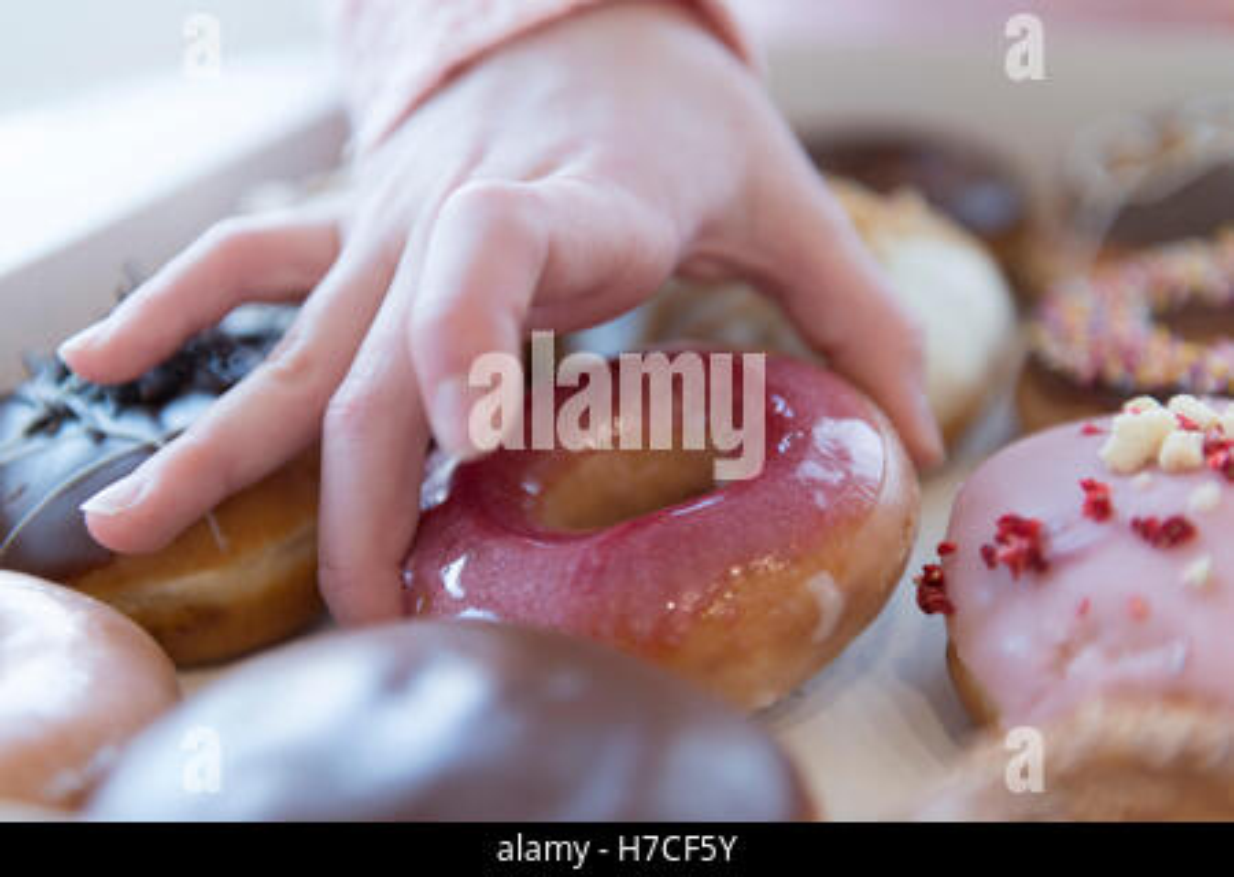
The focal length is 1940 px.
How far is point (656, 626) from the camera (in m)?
0.295
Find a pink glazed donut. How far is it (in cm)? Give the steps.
Pixel: (686, 538)
Edge pixels: (407, 565), (911, 522)
Size in pixels = √((911 − 407)² + (565 − 522)²) = 506 px
Physical size ≈ 8.1 cm
Distance from the camera = focal length × physical size / size in pixels = 1940 × 8.1 / 506 = 31.1 cm
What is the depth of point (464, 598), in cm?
30.7
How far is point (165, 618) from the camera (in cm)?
33.3
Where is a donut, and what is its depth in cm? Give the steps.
Pixel: (456, 738)
Edge pixels: (132, 744), (774, 744)
Size in pixels = 774 − 132 = 642 px
Physical size ≈ 8.4 cm
Distance from the camera = focal length × physical size / size in pixels = 1940 × 8.4 / 642 = 25.4 cm
